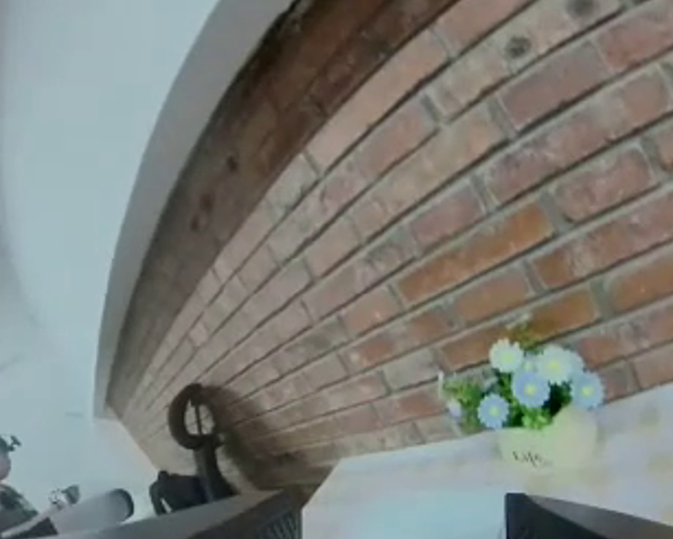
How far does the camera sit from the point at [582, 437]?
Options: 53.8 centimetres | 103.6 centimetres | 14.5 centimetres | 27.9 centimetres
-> 27.9 centimetres
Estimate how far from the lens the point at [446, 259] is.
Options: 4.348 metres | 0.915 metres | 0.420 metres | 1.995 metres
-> 0.420 metres
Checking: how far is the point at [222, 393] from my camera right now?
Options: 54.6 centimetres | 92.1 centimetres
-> 92.1 centimetres
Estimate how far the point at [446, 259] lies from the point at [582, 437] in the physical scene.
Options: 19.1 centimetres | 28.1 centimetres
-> 28.1 centimetres
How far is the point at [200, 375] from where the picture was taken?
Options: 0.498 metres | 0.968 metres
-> 0.968 metres
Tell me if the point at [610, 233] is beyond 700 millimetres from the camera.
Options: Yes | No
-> No
